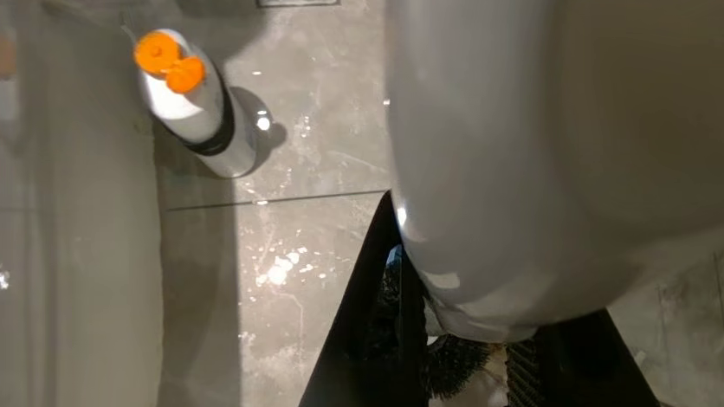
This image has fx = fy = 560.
What is the distance between the camera and the spot at pixel <164, 21>?

27.3 inches.

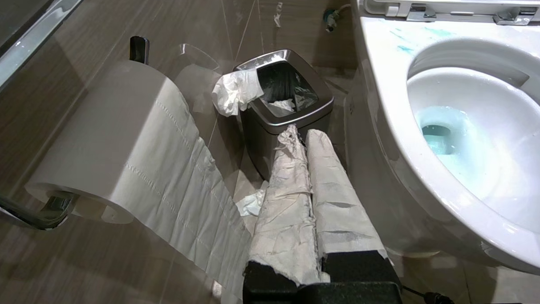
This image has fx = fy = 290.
What is the distance between the camera and the spot at pixel <133, 207>?

7.5 inches.

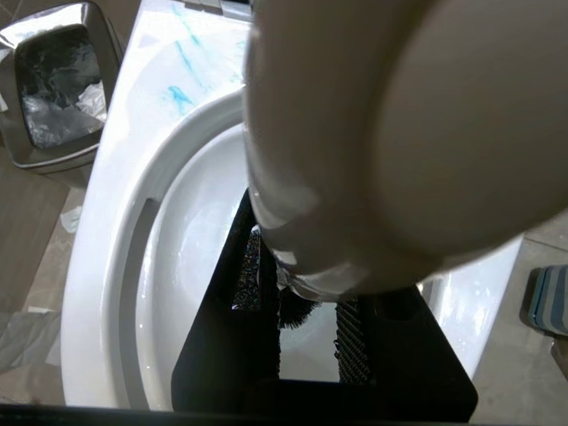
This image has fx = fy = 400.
What is the distance between the camera and the spot at pixel <561, 363>?

26.8 inches.

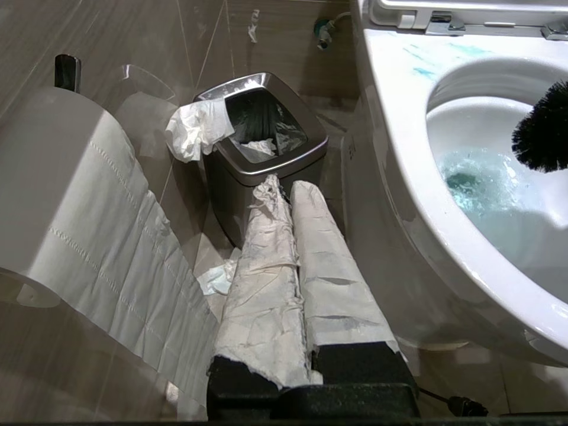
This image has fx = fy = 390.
What is the distance between the camera and the spot at pixel <132, 200>?

9.5 inches.

